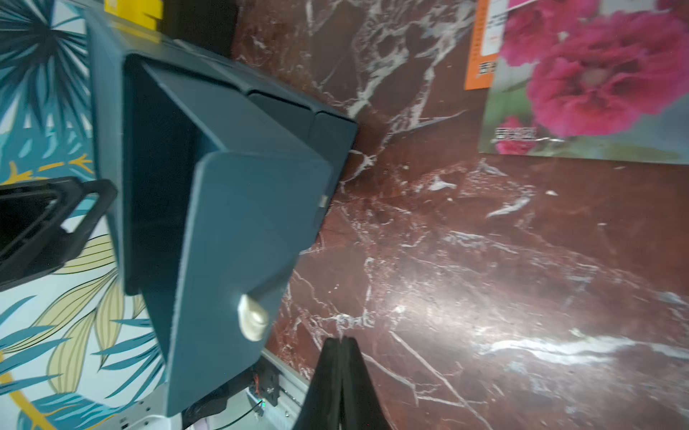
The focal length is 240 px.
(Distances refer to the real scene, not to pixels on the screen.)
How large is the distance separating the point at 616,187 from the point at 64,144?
874 millimetres

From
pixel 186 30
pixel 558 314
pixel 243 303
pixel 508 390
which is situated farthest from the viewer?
pixel 186 30

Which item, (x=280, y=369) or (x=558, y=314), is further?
(x=280, y=369)

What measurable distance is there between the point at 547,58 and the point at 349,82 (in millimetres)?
198

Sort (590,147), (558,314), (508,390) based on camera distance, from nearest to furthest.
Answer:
1. (590,147)
2. (558,314)
3. (508,390)

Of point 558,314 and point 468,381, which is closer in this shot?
point 558,314

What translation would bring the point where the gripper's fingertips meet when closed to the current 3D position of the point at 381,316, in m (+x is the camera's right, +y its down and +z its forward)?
(0.053, 0.072, 0.208)

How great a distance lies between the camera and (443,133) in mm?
239

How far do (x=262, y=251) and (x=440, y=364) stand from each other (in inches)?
9.23

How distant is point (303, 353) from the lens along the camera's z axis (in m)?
0.414

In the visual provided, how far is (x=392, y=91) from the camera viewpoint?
272 millimetres

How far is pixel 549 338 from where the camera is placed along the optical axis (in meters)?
0.195

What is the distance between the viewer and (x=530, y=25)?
185 mm

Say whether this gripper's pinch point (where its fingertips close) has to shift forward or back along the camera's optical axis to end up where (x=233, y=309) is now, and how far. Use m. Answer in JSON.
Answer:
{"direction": "forward", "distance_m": 0.049}

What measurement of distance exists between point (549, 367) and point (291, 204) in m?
0.242

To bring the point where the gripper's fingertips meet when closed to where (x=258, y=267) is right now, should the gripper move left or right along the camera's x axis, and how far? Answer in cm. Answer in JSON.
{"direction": "left", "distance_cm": 4.6}

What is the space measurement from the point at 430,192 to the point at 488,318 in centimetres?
12.2

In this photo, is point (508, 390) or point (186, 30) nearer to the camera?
point (508, 390)

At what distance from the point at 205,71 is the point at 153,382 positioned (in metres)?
0.826

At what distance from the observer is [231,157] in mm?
92

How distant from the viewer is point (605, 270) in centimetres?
17.2

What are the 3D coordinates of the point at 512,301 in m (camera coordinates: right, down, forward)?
(0.152, 0.073, 0.210)

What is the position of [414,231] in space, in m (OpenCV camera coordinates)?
(0.084, 0.020, 0.266)

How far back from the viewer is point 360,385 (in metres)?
0.069

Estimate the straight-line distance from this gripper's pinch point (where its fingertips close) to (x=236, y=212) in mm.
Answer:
69

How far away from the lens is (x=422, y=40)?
0.244m

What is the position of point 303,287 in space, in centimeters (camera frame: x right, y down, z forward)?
(-5.8, 11.8, 40.2)
